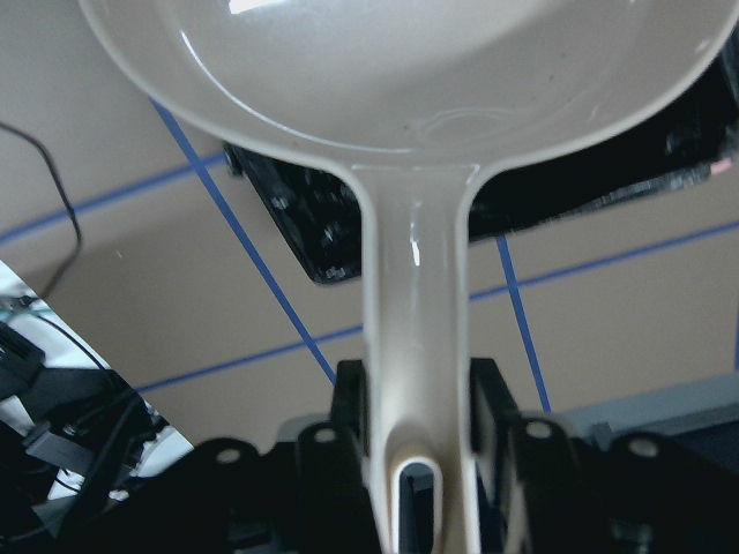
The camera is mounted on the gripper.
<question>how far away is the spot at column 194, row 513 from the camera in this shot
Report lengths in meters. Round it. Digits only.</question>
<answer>0.09</answer>
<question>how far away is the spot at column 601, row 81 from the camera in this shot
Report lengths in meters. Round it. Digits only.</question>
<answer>0.18</answer>
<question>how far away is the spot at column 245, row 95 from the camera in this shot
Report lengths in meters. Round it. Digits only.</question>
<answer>0.19</answer>
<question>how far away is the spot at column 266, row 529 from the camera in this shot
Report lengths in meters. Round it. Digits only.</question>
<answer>0.10</answer>
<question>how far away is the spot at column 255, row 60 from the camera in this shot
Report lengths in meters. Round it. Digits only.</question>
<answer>0.19</answer>
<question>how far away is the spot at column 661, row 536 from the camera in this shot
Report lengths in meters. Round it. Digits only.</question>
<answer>0.09</answer>
